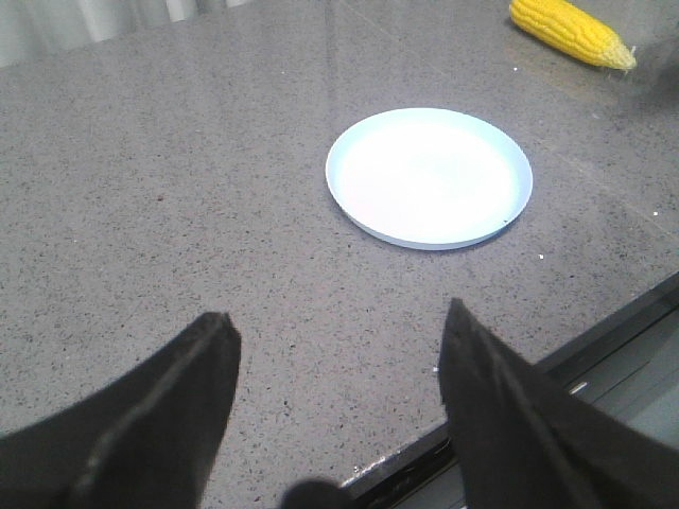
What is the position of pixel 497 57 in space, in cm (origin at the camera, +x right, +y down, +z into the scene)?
(18.8, -20.8, 62.8)

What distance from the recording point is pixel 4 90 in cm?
61.0

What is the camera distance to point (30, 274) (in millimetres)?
421

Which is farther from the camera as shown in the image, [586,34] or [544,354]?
[586,34]

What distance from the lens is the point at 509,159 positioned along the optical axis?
1.585 feet

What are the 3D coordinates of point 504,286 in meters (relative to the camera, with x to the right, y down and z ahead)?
(0.125, 0.042, 0.397)

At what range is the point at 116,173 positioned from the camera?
0.502 m

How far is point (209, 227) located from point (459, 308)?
14.22 inches

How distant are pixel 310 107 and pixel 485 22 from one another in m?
0.288

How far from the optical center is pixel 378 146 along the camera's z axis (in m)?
0.510

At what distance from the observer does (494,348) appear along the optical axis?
0.096 meters

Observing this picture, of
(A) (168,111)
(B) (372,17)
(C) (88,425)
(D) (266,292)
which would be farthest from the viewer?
(B) (372,17)

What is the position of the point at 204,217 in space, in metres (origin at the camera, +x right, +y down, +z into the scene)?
(-0.120, -0.011, 0.457)

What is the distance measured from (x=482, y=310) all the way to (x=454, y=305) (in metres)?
0.278

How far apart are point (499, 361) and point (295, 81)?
556 millimetres

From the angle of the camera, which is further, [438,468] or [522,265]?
[522,265]

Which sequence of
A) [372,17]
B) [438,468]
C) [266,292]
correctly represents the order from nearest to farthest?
[438,468] → [266,292] → [372,17]

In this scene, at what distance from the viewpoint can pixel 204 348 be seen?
0.098 meters

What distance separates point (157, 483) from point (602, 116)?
570 millimetres

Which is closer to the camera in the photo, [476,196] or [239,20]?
[476,196]

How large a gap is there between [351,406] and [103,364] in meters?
0.175

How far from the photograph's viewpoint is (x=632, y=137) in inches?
20.28

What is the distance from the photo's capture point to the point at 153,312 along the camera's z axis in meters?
0.392
